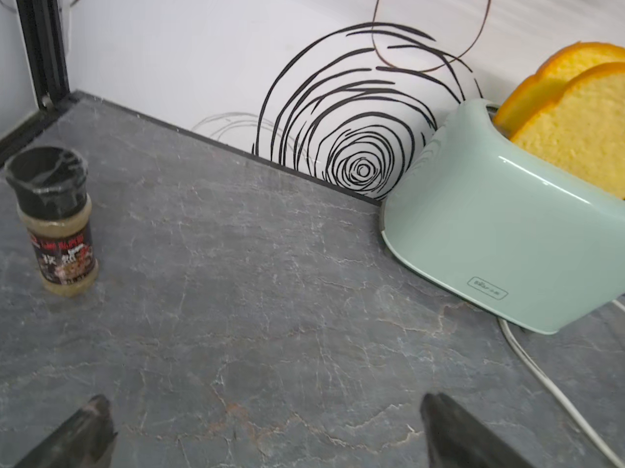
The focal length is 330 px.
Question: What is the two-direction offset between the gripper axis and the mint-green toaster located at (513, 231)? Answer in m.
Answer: Go 0.213 m right and 0.047 m down.

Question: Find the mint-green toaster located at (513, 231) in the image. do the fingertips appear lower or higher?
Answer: In the image, the fingertips appear lower than the mint-green toaster located at (513, 231).

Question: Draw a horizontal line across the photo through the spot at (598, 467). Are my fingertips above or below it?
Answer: In the photo, the fingertips are above the spot at (598, 467).

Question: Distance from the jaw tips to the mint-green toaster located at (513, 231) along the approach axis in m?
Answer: The mint-green toaster located at (513, 231): 0.188 m.

